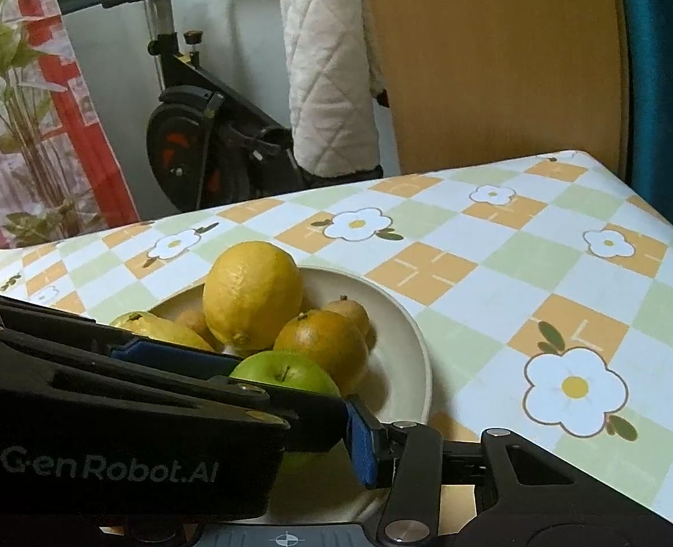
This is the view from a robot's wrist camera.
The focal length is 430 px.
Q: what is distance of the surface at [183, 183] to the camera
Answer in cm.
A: 132.8 centimetres.
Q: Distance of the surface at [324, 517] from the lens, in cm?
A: 14.2 centimetres.
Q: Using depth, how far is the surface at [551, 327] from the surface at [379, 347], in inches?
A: 3.8 inches.
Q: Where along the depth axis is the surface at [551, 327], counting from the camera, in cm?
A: 21.3 centimetres.
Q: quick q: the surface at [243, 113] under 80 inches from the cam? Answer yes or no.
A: Yes.
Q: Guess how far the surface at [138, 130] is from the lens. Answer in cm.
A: 140.2 centimetres.
